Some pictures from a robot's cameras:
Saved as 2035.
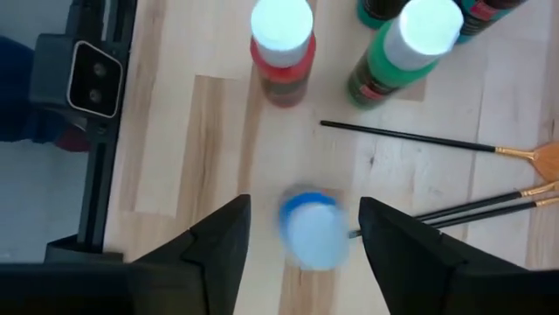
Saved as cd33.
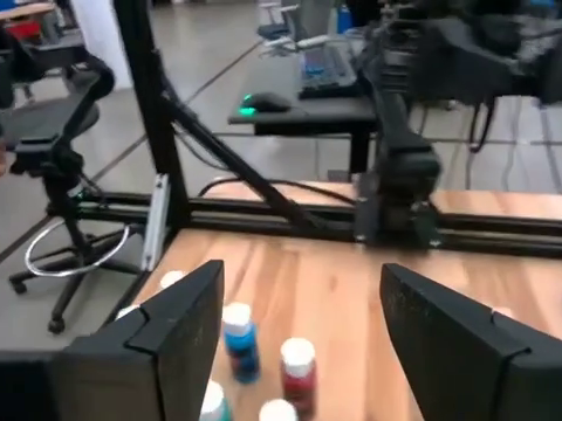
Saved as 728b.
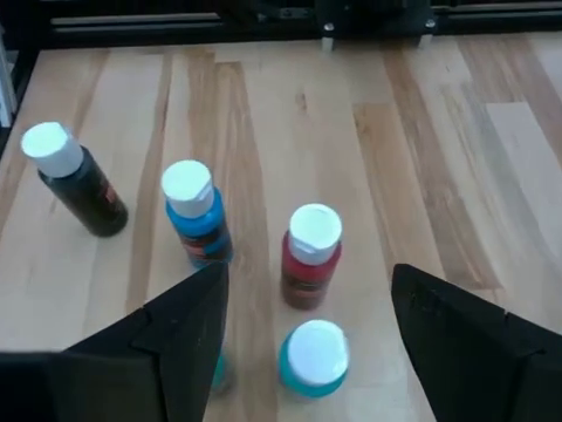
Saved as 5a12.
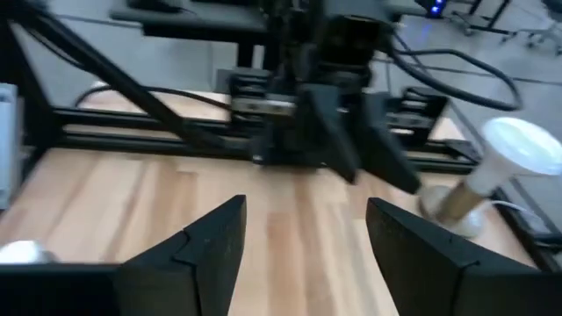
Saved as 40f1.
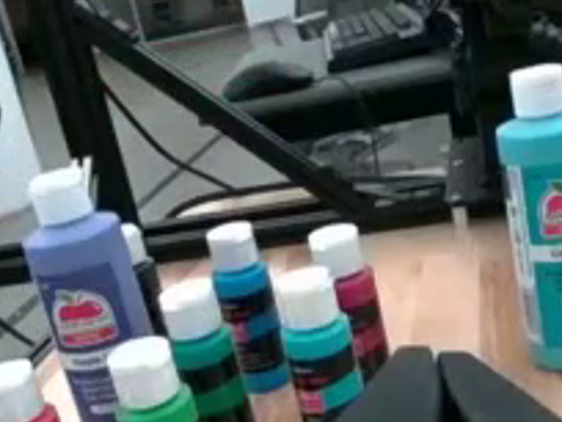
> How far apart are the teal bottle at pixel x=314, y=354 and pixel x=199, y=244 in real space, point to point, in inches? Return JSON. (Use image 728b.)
{"estimate_in": 4.3}
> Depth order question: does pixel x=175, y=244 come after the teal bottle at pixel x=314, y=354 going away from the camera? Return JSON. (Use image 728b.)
{"estimate": true}
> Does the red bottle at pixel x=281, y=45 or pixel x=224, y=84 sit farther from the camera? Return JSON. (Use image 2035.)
{"estimate": "pixel x=224, y=84"}
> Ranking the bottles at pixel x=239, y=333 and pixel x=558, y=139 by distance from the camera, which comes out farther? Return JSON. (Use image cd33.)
{"estimate": "pixel x=558, y=139"}
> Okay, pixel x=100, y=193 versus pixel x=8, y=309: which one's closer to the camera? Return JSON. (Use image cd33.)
{"estimate": "pixel x=100, y=193"}
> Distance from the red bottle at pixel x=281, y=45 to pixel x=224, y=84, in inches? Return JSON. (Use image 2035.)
{"estimate_in": 4.3}
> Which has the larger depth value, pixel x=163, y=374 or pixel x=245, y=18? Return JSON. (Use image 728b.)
{"estimate": "pixel x=245, y=18"}
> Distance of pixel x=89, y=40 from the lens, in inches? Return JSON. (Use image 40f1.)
{"estimate_in": 30.5}
